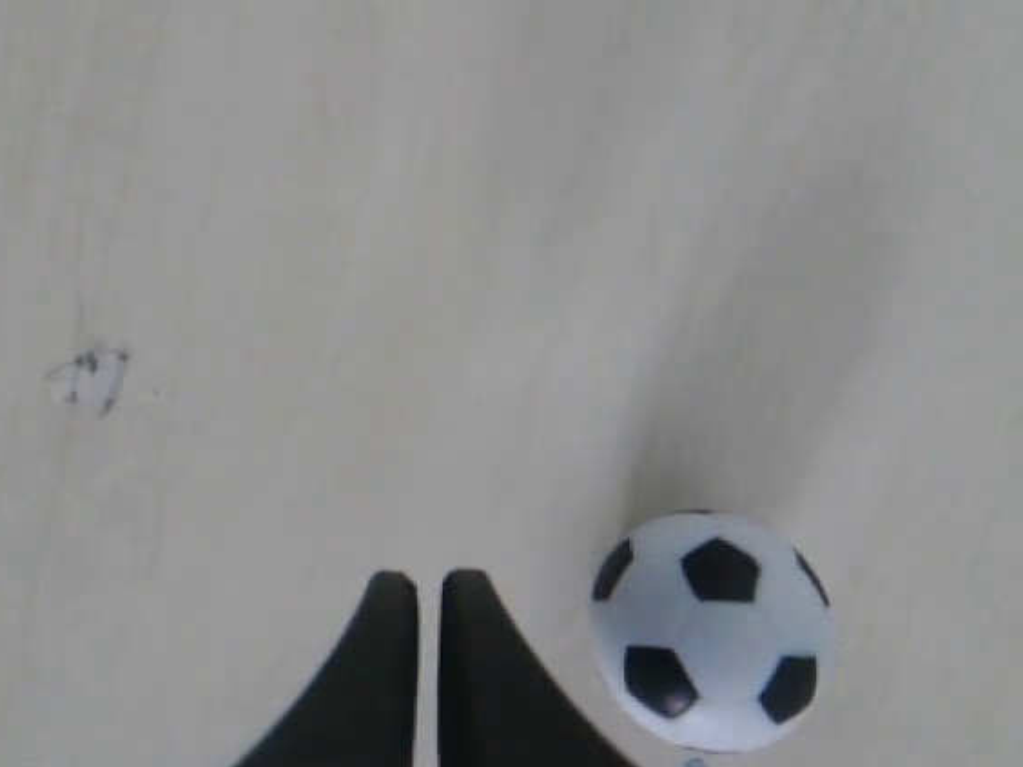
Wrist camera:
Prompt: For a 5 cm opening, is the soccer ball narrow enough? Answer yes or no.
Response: Yes.

